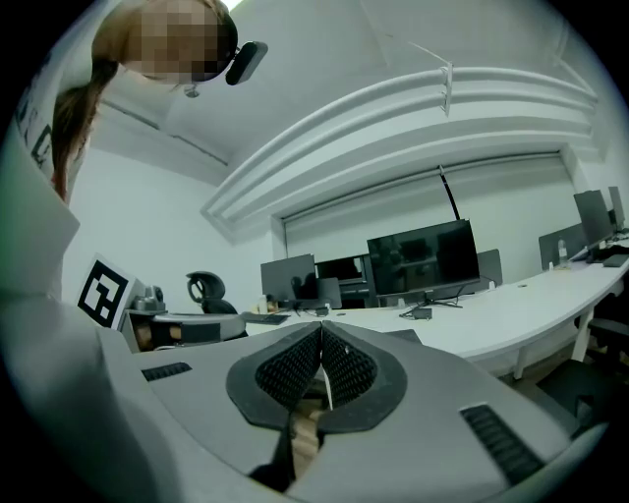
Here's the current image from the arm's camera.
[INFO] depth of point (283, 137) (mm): 881
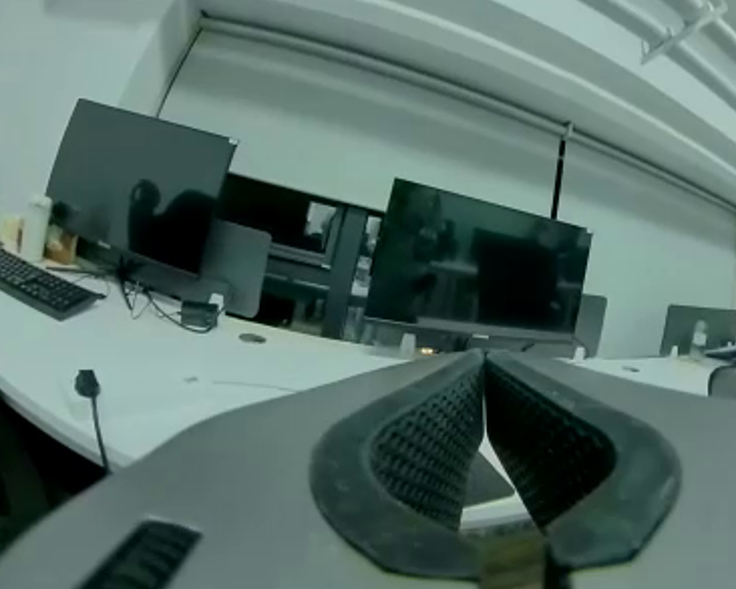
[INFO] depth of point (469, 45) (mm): 806
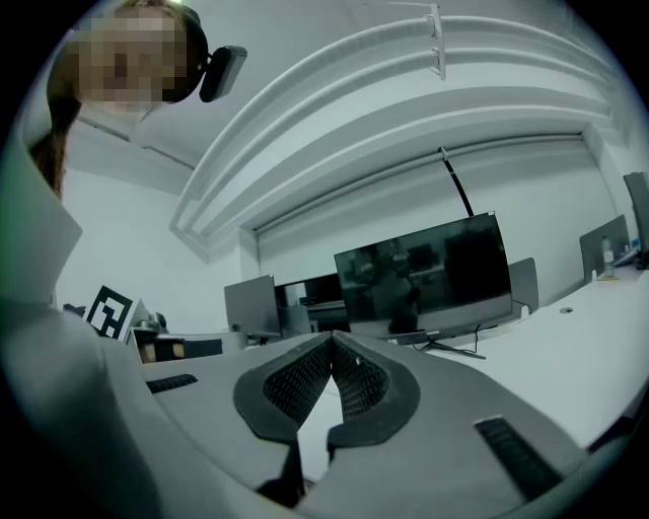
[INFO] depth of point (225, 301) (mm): 1040
